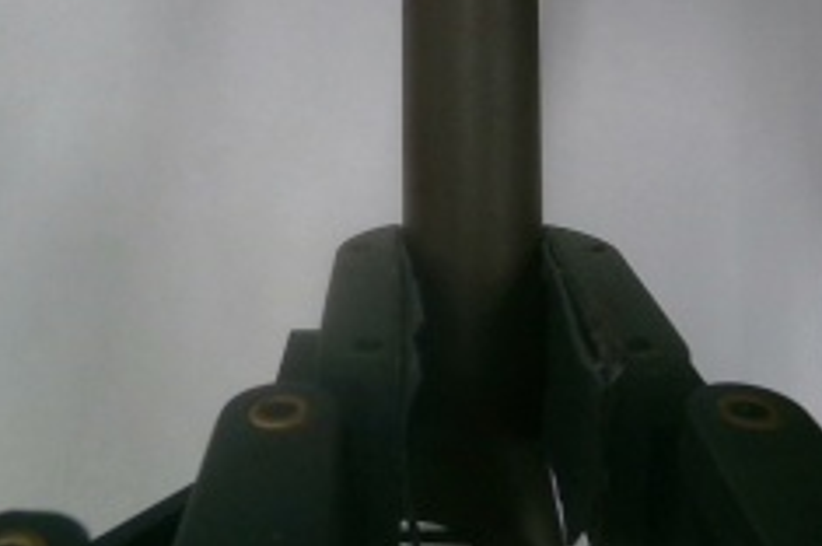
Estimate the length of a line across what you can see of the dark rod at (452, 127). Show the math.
Real span ≈ 1.4 cm
Endpoints: (407, 127), (536, 127)
Span in pixels = 536 - 407 = 129 px
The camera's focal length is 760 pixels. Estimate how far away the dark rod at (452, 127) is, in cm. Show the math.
Distance from the camera = focal length * real span / span in pixels = 760 * 1.4 / 129 = 8.2 cm
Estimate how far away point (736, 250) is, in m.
0.214
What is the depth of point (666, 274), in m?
0.208
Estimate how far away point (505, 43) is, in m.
0.081
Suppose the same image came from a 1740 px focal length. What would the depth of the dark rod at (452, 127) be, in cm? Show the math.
Distance from the camera = focal length * real span / span in pixels = 1740 * 1.4 / 129 = 18.9 cm
